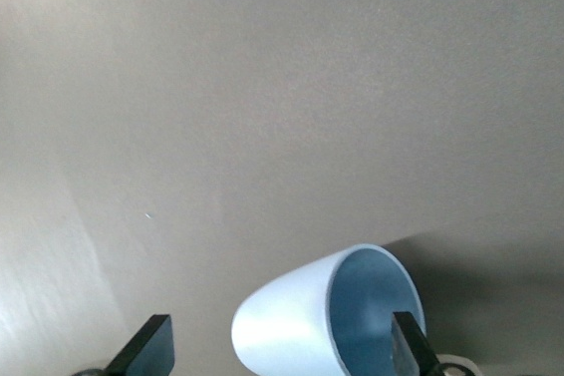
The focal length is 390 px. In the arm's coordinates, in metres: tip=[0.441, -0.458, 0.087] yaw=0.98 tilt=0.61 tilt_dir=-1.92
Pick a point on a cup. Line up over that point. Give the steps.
Cup: pixel (312, 332)
Going straight down, the gripper lands at: (311, 316)
Offset right in the picture ≈ 0.001 m
Offset up in the picture ≈ -0.007 m
Picture right, in the arm's axes = (cos(yaw), sin(yaw)) = (cos(0.98), sin(0.98)) = (0.557, 0.830)
Picture up, in the arm's axes = (-sin(yaw), cos(yaw)) = (-0.830, 0.557)
Move = offset right × picture right + offset up × picture up = 0.001 × (0.557, 0.830) + (-0.007) × (-0.830, 0.557) = (0.006, -0.003) m
Target = tip + move = (0.441, -0.458) + (0.006, -0.003) = (0.447, -0.461) m
Length of the move = √(0.006² + (-0.003)²) = 0.007 m
Lined up already (within 0.02 m)? 0.007 < 0.02, so yes
